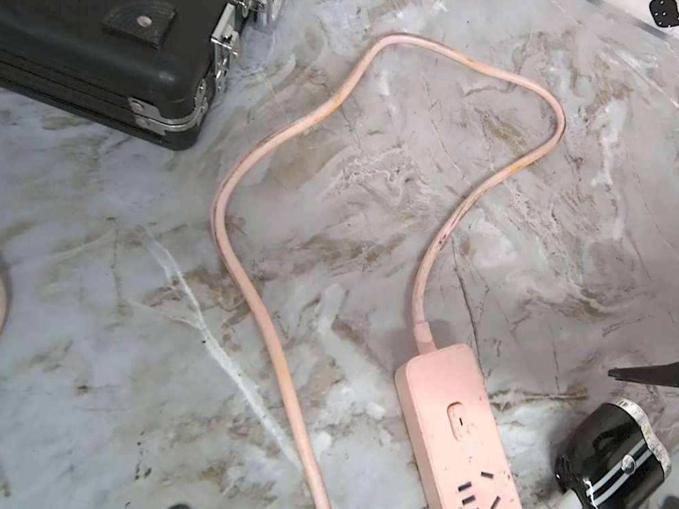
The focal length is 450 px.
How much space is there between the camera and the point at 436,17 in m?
0.37

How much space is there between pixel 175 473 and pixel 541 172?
1.001ft

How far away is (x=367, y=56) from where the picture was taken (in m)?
0.33

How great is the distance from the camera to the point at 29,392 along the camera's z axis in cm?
23.7

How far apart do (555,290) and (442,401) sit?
13.4cm

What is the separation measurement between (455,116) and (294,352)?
0.668ft

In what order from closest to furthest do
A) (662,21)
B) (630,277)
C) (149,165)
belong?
(149,165) < (630,277) < (662,21)

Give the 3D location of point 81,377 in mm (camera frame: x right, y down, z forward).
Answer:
(-118, 55, 242)

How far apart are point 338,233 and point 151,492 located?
0.511 feet

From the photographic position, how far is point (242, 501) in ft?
0.77

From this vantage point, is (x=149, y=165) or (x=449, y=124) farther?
(x=449, y=124)

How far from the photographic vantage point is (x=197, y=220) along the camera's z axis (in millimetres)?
276

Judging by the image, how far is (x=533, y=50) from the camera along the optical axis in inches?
15.06

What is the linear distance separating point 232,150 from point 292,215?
51 millimetres

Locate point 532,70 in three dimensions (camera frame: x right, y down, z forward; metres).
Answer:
(0.170, -0.151, 0.376)

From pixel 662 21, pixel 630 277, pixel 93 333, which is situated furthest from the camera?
pixel 662 21

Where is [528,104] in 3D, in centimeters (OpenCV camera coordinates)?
(16.0, -11.8, 36.1)

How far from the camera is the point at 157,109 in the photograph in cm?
24.9

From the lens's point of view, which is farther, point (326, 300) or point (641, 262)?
point (641, 262)

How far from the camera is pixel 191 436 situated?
0.24 m

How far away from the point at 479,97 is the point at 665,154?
0.20 metres

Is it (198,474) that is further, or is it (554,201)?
(554,201)

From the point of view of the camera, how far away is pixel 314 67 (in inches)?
12.86
